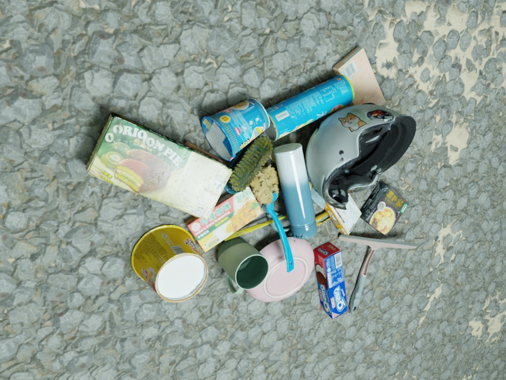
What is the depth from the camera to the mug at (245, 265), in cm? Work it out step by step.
Edges: (231, 239), (255, 287)
Actual size across the view ≈ 11.8 cm
Apparent size = √((255 - 231)² + (287 - 239)²) = 54 px
Focal length ≈ 480 px
Depth = focal length · actual size / apparent size = 480 · 11.8 / 54 = 104.9 cm
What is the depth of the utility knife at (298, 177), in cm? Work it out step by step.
Edges: (291, 143), (307, 216)
Actual size across the view ≈ 17.3 cm
Apparent size = √((307 - 291)² + (216 - 143)²) = 75 px
Depth = focal length · actual size / apparent size = 480 · 17.3 / 75 = 110.7 cm
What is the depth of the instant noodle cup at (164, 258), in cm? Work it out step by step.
Edges: (143, 235), (201, 290)
Actual size across the view ≈ 16.2 cm
Apparent size = √((201 - 143)² + (290 - 235)²) = 80 px
Depth = focal length · actual size / apparent size = 480 · 16.2 / 80 = 97.2 cm
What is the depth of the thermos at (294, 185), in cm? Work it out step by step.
Edges: (286, 144), (305, 238)
Actual size across the view ≈ 21.6 cm
Apparent size = √((305 - 286)² + (238 - 144)²) = 96 px
Depth = focal length · actual size / apparent size = 480 · 21.6 / 96 = 108.0 cm
